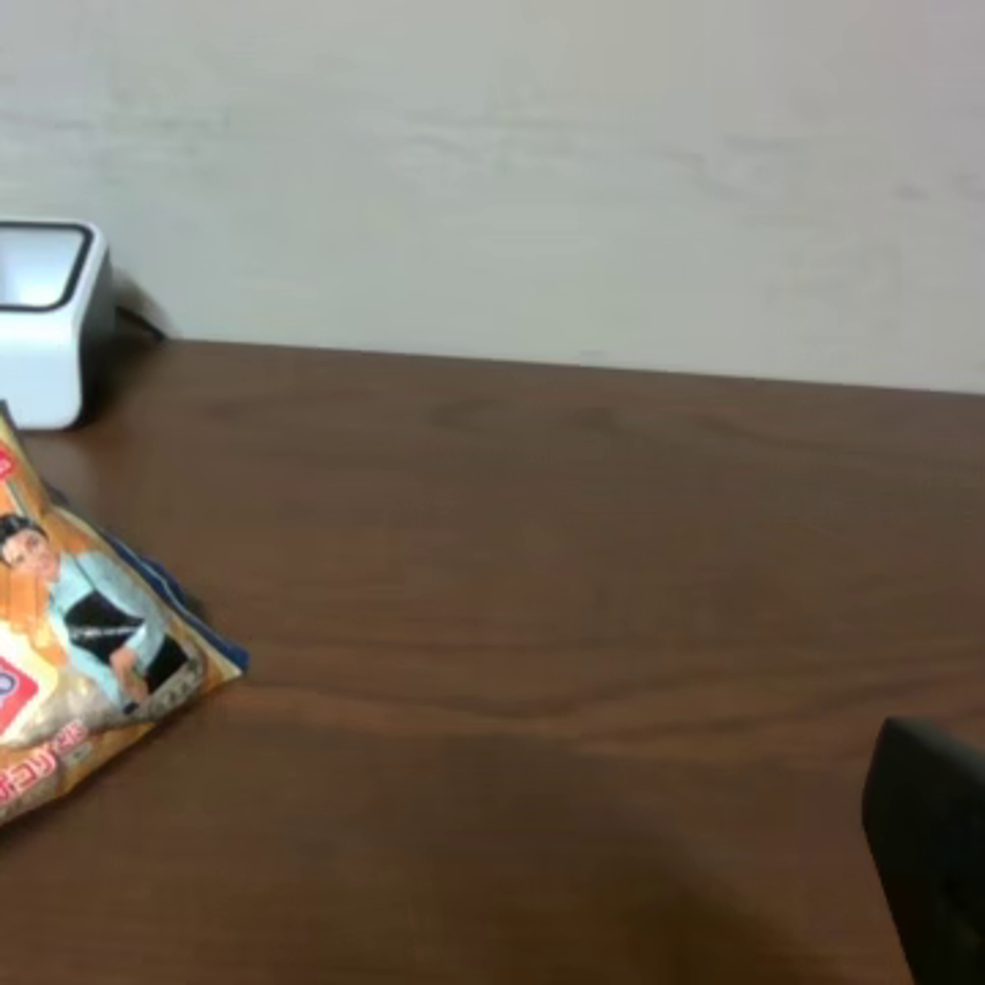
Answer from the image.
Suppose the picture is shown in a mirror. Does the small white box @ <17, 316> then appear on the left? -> no
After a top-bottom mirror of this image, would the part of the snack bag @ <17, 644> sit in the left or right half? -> left
